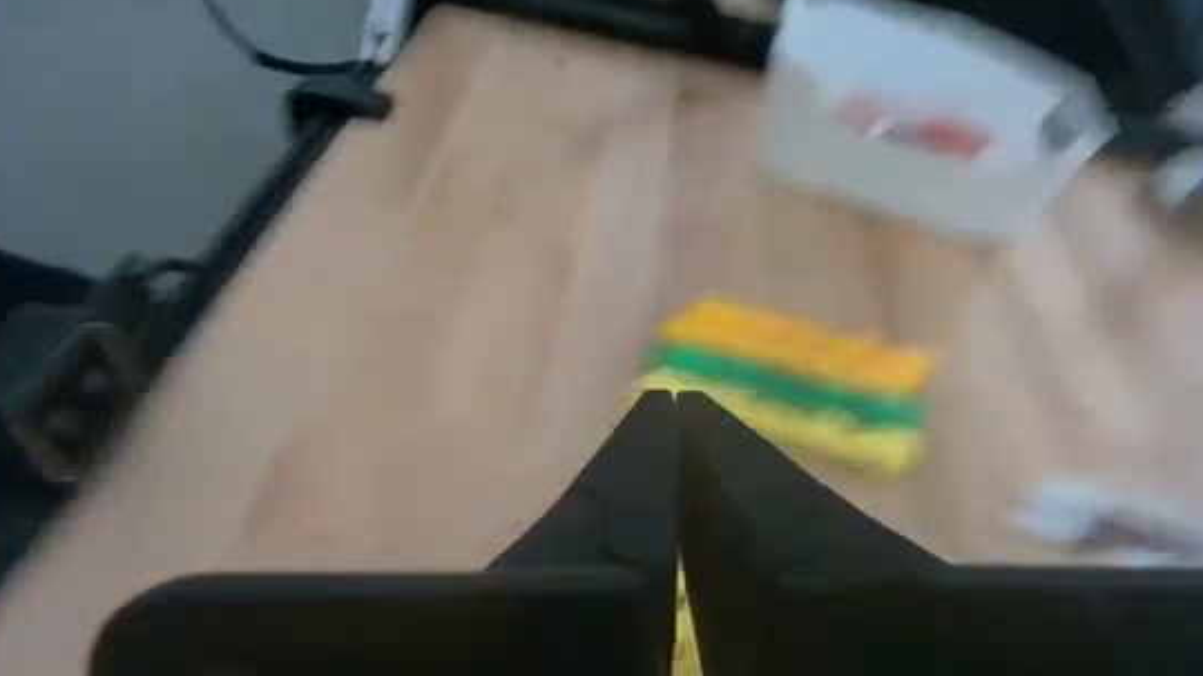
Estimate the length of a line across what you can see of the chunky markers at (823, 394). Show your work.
Real size ≈ 12.4 cm
Edge pixels: (652, 349), (922, 420)
Size in pixels = √((922 - 652)² + (420 - 349)²) = 279 px
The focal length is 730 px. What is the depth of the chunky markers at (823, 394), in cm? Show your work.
Depth = focal length · real size / size in pixels = 730 · 12.4 / 279 = 32.4 cm
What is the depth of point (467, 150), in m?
0.430
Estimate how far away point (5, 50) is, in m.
1.795
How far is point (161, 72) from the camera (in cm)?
183.9
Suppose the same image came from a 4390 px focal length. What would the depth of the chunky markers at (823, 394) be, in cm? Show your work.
Depth = focal length · real size / size in pixels = 4390 · 12.4 / 279 = 195.1 cm
